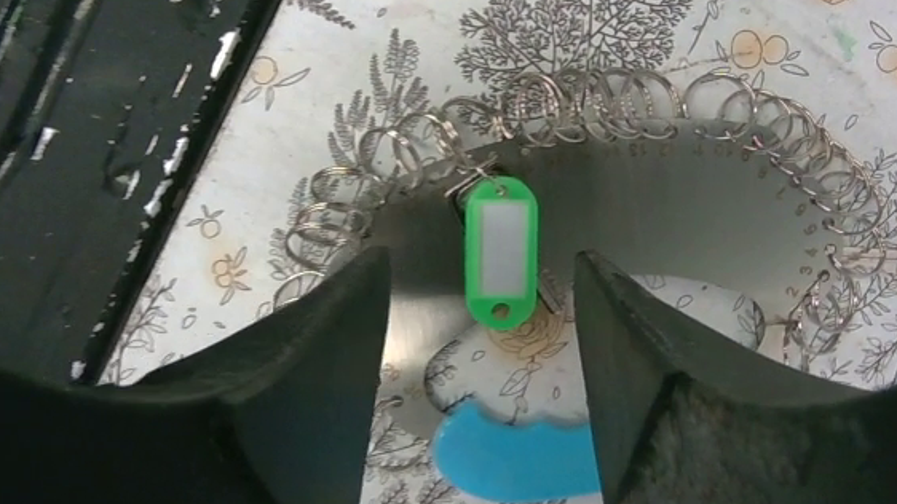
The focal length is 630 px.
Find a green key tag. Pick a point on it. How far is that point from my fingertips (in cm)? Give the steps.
Where the fingertips would meet: at (479, 265), depth ≈ 14.9 cm
Green key tag: at (500, 208), depth ≈ 19.2 cm
Ahead = object depth - fingertip depth = 19.2 - 14.9 = 4.3 cm
Right of the fingertips ≈ 0.6 cm
Down from the fingertips ≈ -1.2 cm
Total distance = √(ahead² + right² + down²) = √(4.3² + 0.6² + (-1.2)²) = 4.5 cm
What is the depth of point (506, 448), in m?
0.206
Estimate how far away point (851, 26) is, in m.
0.209
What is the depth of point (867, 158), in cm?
21.3
